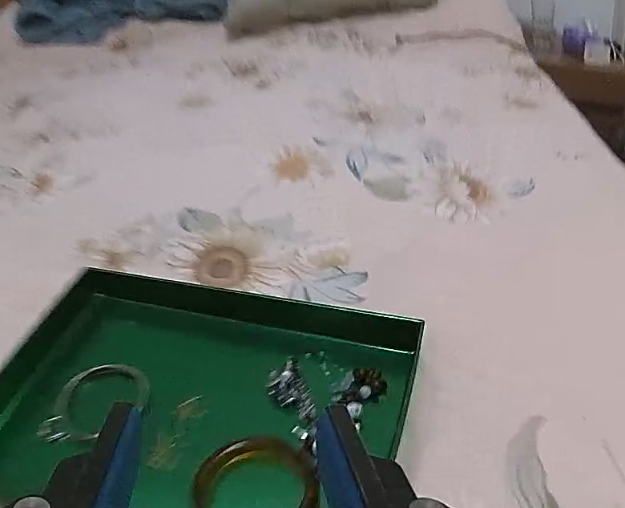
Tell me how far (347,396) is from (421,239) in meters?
0.194

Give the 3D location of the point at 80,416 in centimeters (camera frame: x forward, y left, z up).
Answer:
(32.4, 17.0, -12.1)

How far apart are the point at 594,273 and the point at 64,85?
114.9 cm

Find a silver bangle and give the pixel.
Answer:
[90,382]

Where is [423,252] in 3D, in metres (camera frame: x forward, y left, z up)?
(0.451, -0.103, 0.002)

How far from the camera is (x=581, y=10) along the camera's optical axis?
1.419 meters

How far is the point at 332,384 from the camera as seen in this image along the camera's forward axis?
339 mm

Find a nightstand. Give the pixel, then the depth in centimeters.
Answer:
(602, 77), 119.1 centimeters

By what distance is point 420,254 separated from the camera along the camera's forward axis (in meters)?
0.449

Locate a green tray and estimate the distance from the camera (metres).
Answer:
(26, 390), 0.342 metres

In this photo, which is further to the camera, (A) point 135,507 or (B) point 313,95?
(B) point 313,95

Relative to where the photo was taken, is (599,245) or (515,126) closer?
(599,245)

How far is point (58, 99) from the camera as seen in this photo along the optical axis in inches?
37.76

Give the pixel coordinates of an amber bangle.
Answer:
(258, 490)

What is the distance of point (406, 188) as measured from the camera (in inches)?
21.31

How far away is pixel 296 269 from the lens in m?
0.440

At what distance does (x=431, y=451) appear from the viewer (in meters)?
0.290

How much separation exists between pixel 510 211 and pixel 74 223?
19.27 inches

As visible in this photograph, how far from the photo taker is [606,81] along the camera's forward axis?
119.4cm

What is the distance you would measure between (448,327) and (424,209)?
0.554 feet
